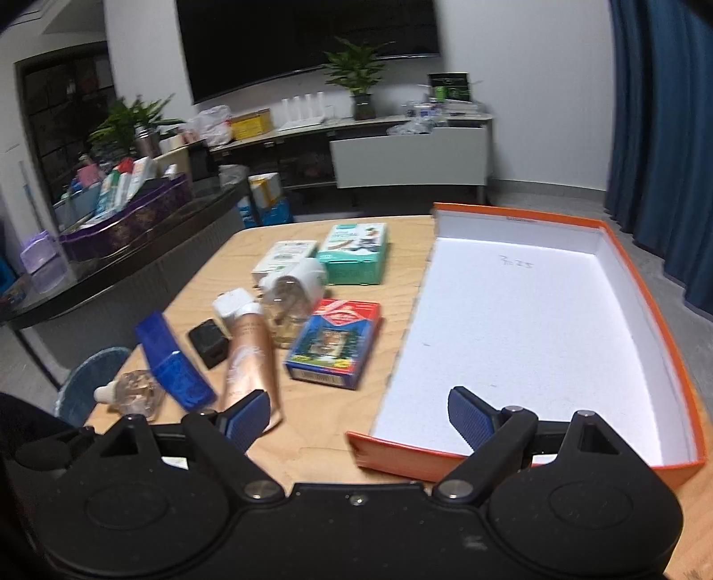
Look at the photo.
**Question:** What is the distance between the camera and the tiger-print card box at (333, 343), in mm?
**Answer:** around 256 millimeters

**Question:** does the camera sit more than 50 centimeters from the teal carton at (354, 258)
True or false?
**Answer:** false

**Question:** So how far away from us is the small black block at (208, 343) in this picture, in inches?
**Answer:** around 10.9 inches

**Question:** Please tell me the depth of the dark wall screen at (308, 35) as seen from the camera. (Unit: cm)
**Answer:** around 116.7 centimeters

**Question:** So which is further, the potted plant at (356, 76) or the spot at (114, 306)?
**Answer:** the potted plant at (356, 76)

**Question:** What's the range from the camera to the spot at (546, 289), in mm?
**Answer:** around 297 millimeters

